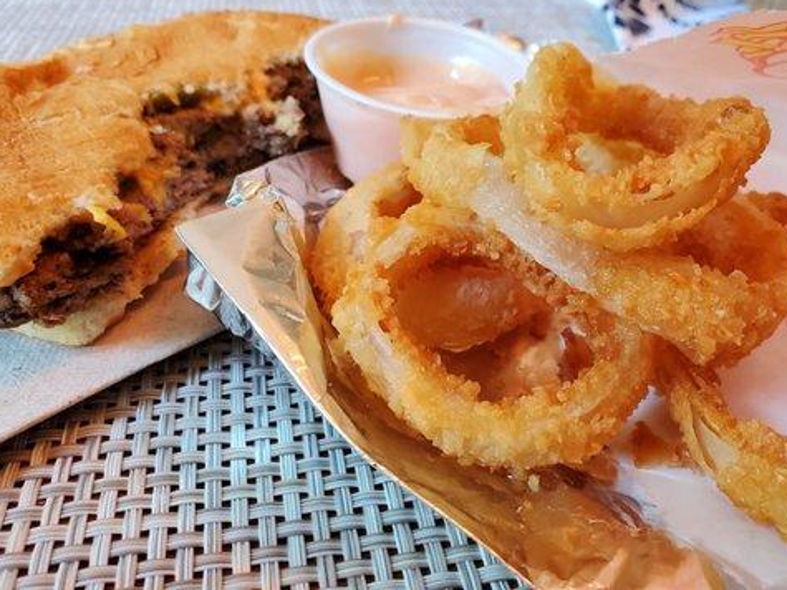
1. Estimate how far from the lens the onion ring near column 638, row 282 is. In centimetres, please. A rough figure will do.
26 centimetres
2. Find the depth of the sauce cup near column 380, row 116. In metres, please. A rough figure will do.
0.35 metres
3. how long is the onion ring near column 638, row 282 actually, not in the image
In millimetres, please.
90 millimetres
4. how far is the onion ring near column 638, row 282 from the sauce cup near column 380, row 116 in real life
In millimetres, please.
111 millimetres
